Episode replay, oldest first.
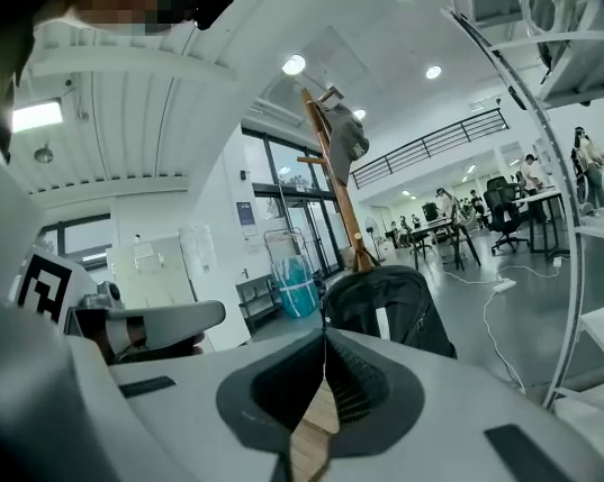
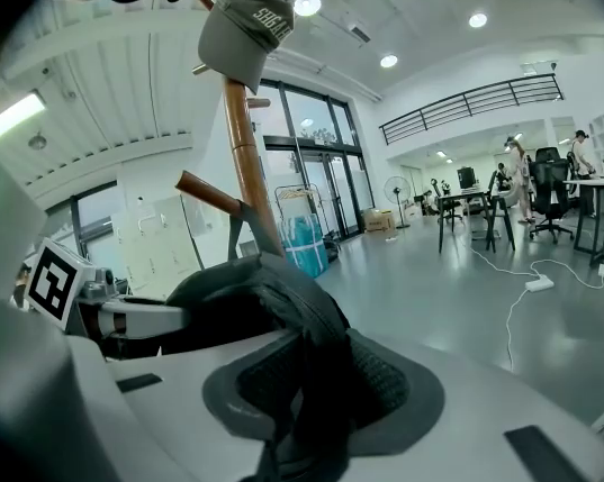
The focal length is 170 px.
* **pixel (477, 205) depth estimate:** 200 cm
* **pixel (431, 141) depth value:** 376 cm
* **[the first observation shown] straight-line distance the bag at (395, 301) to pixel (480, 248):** 344 cm
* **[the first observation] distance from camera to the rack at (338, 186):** 45 cm
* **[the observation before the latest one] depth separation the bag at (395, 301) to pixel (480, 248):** 177 cm
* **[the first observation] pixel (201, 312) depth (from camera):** 13 cm
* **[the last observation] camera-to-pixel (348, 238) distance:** 439 cm
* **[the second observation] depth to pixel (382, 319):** 114 cm
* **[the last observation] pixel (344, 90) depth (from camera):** 411 cm
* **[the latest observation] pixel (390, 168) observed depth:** 507 cm
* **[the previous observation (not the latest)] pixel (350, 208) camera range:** 44 cm
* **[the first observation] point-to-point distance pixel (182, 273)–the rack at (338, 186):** 221 cm
